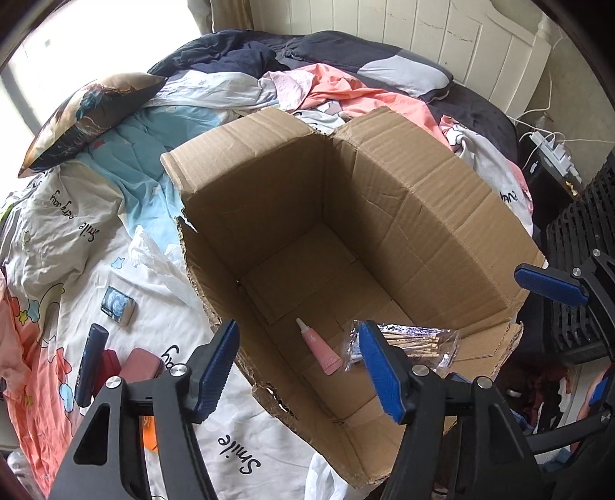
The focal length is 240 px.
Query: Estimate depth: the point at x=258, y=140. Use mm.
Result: The distance between the lens and the point at x=258, y=140 is 199 mm.
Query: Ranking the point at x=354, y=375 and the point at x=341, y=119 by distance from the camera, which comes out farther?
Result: As for the point at x=354, y=375 and the point at x=341, y=119, the farther away is the point at x=341, y=119.
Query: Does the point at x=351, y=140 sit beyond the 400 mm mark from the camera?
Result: No.
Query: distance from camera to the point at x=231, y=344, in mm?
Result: From the lens, the point at x=231, y=344 is about 103 mm away.
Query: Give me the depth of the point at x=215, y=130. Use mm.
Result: From the lens, the point at x=215, y=130 is about 209 mm away.
